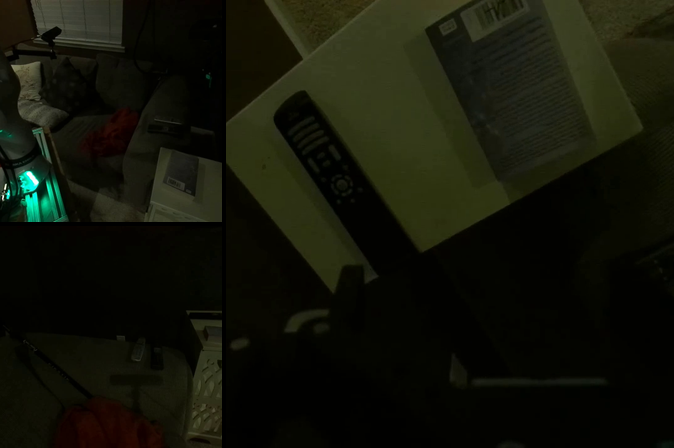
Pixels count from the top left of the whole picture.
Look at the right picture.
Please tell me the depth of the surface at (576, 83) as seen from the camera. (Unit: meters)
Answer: Approx. 0.47 meters
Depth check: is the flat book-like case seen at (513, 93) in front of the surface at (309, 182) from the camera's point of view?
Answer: Yes
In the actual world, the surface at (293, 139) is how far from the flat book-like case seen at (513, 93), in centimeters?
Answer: Approx. 23 centimeters
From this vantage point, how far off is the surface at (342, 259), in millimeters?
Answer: Approx. 569 millimeters
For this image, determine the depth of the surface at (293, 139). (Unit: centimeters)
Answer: Approx. 48 centimeters
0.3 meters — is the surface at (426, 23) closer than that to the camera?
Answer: No
